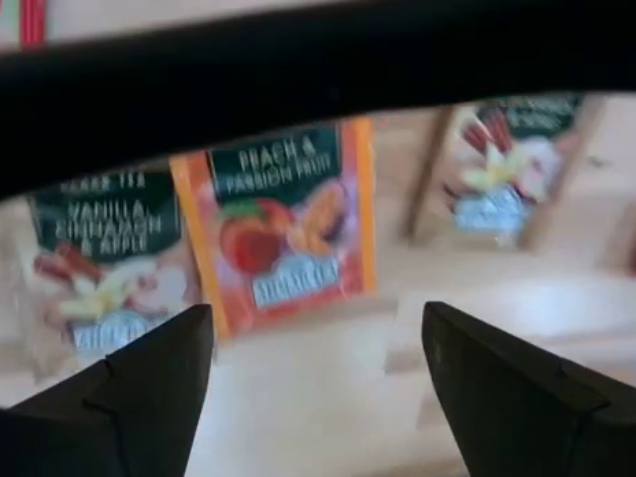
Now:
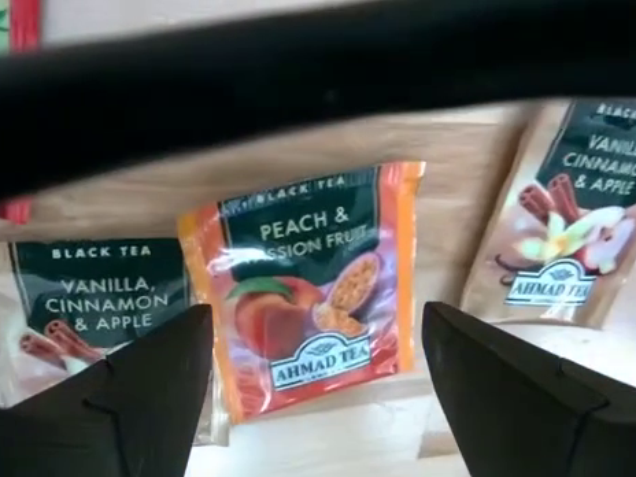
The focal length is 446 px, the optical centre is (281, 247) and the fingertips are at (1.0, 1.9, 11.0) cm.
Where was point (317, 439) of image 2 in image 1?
[296, 355]
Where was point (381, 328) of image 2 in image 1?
[346, 249]
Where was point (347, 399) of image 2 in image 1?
[319, 315]
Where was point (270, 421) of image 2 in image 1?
[253, 336]
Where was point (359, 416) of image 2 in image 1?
[331, 332]
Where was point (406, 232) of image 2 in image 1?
[365, 163]
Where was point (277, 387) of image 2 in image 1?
[258, 305]
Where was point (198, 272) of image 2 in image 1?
[186, 199]
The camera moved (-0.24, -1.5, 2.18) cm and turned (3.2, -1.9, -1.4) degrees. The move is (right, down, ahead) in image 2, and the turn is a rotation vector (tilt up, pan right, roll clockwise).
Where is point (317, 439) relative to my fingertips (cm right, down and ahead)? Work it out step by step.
Same point in image 1: (296, 355)
Lens distortion: small
With the camera's turn undone = (296, 355) rotated by (-3.2, 1.9, 1.4) degrees = (308, 382)
Shift in y = 382 - 439 = -57 px
Pixels from centre = 382 - 247 = 135 px
Depth = (focal length × move down - pixels from centre × move ahead) / shift = (446 × (-1.5) - 135 × 2.18) / (-57) = (-669 - 294.3) / (-57) = -963.3 / (-57) = 16.9 cm
Right of the camera = (x - centre x) × depth / focal length = (317 - 281) × 16.9 / 446 = 1.4 cm
Down from the camera = (y - centre y) × depth / focal length = (439 - 247) × 16.9 / 446 = 7.3 cm
From the fingertips = (right, down, depth) - fingertips = (1.4, 7.3, 16.9) - (1.0, 1.9, 11.0) = (0.4, 5.4, 5.9) cm
Between the fingers? no
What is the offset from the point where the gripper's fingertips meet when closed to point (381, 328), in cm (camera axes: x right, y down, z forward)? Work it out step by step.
Same point in image 1: (346, 249)
Lens distortion: small
With the camera's turn undone = (346, 249) rotated by (-3.2, 1.9, 1.4) degrees = (361, 276)
Shift in y = 276 - 328 = -52 px
Pixels from centre = 276 - 247 = 29 px
Depth = (focal length × move down - pixels from centre × move ahead) / shift = (446 × (-1.5) - 29 × 2.18) / (-52) = (-669 - 63.22) / (-52) = -732.22 / (-52) = 14.1 cm
Right of the camera = (x - centre x) × depth / focal length = (381 - 281) × 14.1 / 446 = 3.2 cm
Down from the camera = (y - centre y) × depth / focal length = (328 - 247) × 14.1 / 446 = 2.6 cm
From the fingertips = (right, down, depth) - fingertips = (3.2, 2.6, 14.1) - (1.0, 1.9, 11.0) = (2.2, 0.7, 3.1) cm
Between the fingers? no
